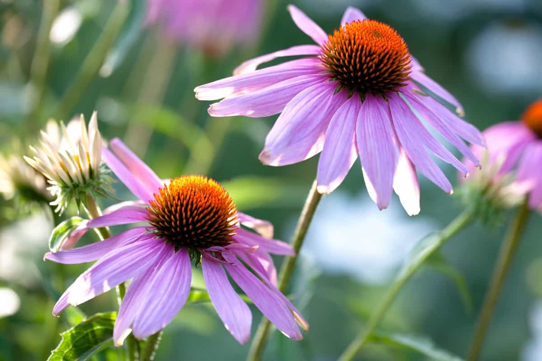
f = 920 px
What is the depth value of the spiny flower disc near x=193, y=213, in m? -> I'd say 0.304 m.
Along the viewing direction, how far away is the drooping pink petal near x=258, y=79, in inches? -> Roughly 12.6 in from the viewpoint.
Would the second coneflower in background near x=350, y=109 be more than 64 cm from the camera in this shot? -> No.
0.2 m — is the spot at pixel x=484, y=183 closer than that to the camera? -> No.
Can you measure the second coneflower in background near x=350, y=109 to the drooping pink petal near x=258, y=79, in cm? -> Straight line: 3.4 cm.
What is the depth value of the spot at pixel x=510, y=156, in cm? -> The spot at pixel x=510, y=156 sits about 45.8 cm away.
